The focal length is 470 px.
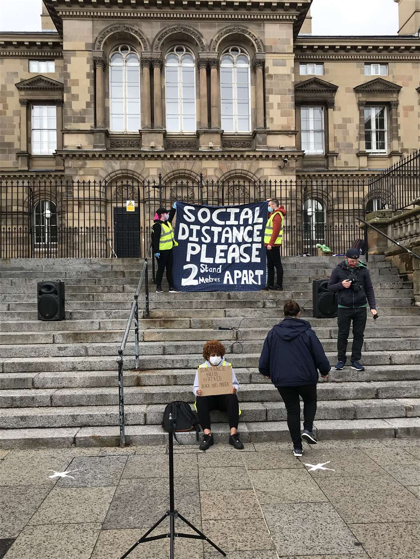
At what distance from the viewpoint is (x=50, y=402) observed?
698cm

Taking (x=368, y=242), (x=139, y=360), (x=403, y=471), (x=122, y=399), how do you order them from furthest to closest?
(x=368, y=242) > (x=139, y=360) > (x=122, y=399) > (x=403, y=471)

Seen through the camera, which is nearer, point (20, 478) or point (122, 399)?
point (20, 478)

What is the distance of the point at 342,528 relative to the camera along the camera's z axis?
13.0 feet

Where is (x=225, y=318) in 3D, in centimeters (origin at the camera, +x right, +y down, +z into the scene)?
(32, 79, 955)

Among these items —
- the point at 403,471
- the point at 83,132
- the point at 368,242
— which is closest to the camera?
the point at 403,471

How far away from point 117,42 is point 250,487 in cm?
2396

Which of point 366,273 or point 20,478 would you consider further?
point 366,273

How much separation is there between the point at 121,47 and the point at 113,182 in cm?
697

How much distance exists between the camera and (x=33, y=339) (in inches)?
348

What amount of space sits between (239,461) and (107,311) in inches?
203

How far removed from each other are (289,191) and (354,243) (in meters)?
8.74

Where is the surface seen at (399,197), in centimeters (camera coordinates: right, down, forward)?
(649, -281, 1611)

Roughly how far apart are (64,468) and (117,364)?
1902 mm

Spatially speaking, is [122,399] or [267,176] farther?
[267,176]

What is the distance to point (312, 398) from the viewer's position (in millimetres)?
5812

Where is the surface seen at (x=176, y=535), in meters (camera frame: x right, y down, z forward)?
(-0.26, 1.99, 3.65)

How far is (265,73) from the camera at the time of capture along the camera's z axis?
23844 millimetres

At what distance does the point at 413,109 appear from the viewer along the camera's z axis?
93.0 feet

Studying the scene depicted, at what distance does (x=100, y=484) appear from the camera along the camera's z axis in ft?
16.2

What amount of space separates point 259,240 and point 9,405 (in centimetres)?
661

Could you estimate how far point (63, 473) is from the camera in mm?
5273

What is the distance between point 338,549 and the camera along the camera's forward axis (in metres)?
3.67
